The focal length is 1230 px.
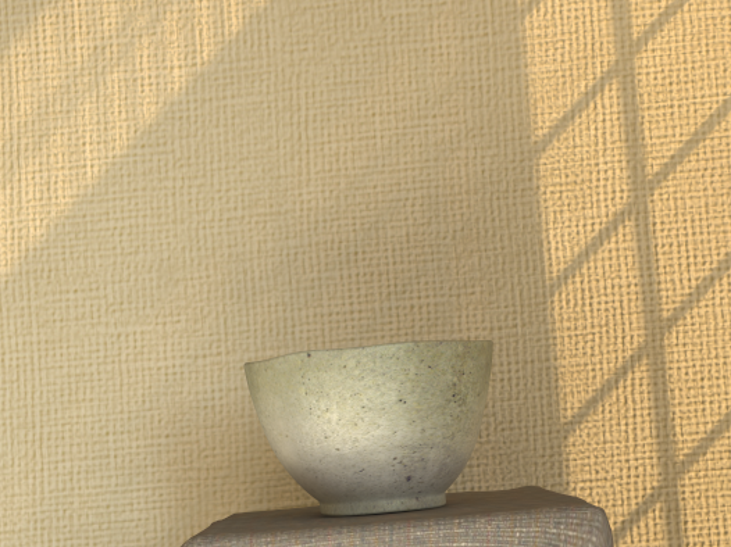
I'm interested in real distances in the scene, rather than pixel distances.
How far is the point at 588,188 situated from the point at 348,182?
0.42 metres

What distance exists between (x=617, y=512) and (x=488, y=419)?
28cm

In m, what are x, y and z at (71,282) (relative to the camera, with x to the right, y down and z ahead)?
(-0.53, 0.02, 2.20)

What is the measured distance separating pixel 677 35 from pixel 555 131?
27 cm

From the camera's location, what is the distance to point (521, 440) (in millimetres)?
2162

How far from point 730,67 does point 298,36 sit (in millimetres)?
766

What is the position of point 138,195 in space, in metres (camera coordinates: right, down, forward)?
(-0.41, -0.14, 2.22)

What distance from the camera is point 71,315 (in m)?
2.19

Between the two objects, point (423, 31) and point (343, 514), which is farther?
point (423, 31)

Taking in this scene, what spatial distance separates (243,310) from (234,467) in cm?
28

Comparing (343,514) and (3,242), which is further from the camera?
(3,242)

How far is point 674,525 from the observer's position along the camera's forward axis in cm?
214

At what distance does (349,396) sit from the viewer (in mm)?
1603

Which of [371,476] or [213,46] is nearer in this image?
[371,476]

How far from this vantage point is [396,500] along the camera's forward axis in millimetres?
1663

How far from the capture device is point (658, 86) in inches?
88.3

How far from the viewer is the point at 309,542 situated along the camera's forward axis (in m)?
1.49

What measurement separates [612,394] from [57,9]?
3.98 ft

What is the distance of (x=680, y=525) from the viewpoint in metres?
2.14

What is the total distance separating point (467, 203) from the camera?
2216 mm

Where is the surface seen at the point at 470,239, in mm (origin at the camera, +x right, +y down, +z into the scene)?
(185, -59, 2208)
